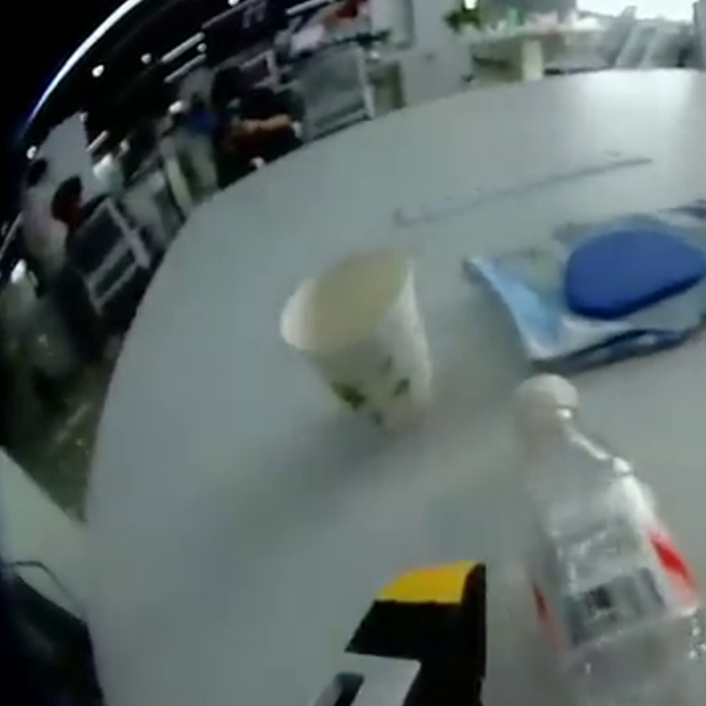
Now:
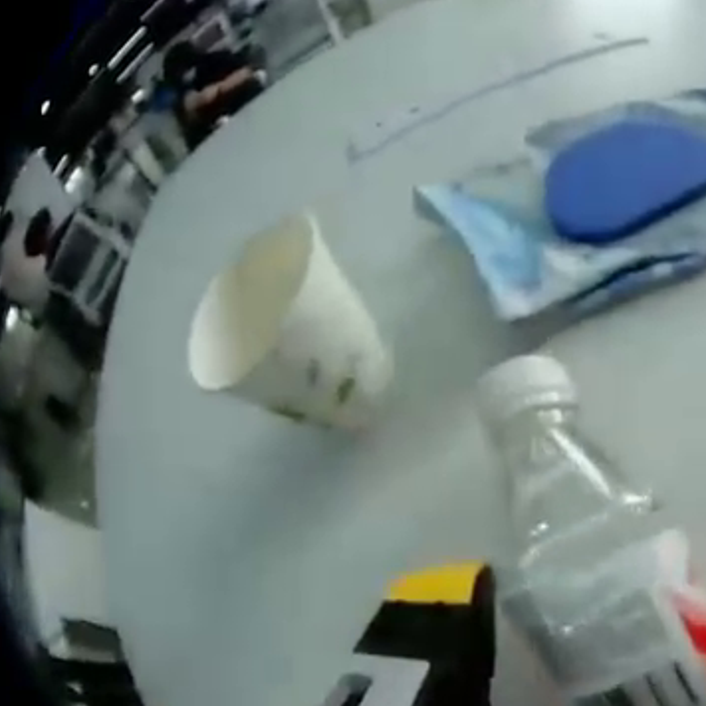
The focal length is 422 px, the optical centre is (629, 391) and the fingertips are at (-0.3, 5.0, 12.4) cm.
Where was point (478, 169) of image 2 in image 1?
[513, 251]
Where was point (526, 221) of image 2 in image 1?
[548, 294]
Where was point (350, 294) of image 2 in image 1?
[417, 319]
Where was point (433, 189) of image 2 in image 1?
[478, 260]
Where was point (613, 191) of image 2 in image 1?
[616, 279]
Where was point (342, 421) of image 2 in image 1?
[391, 414]
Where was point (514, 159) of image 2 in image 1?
[541, 248]
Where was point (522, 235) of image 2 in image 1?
[545, 303]
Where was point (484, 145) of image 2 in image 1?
[515, 234]
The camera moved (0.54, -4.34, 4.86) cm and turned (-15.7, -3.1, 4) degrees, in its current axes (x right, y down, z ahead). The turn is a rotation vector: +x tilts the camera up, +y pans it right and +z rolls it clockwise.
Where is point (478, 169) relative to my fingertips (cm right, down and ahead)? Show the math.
In image 1: (513, 251)
Lens distortion: too large to triangulate
Estimated depth: about 19.5 cm
Right of the camera: about -8.1 cm
Down from the camera: about -12.0 cm
From the fingertips = (right, down, depth) - fingertips = (-8.1, -12.0, 19.5) - (-0.3, 5.0, 12.4) = (-7.8, -17.0, 7.1) cm
Between the fingers? no
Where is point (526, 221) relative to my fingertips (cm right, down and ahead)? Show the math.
In image 1: (548, 294)
Lens distortion: too large to triangulate
Estimated depth: about 18.8 cm
Right of the camera: about -5.0 cm
Down from the camera: about -8.2 cm
From the fingertips = (right, down, depth) - fingertips = (-5.0, -8.2, 18.8) - (-0.3, 5.0, 12.4) = (-4.7, -13.2, 6.4) cm
Between the fingers? no
